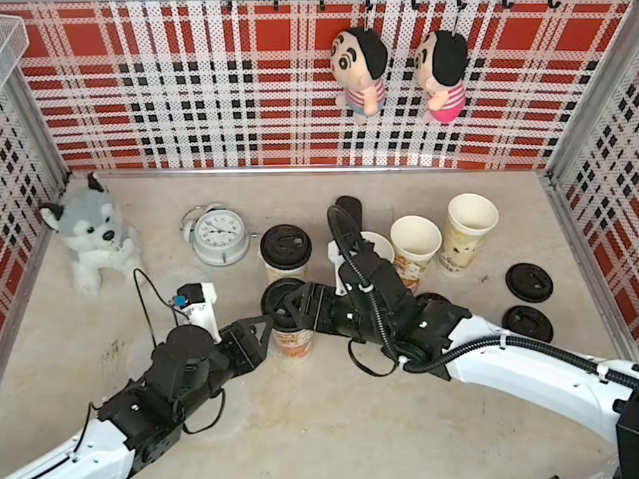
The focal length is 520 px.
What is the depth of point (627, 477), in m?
0.452
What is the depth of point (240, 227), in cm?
108.6
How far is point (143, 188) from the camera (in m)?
1.263
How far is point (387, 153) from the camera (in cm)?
127.3
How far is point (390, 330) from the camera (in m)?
0.632
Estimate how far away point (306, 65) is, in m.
1.070
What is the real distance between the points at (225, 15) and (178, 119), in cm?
29.1
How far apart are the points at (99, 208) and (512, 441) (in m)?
0.799
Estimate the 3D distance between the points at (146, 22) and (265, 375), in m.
0.690
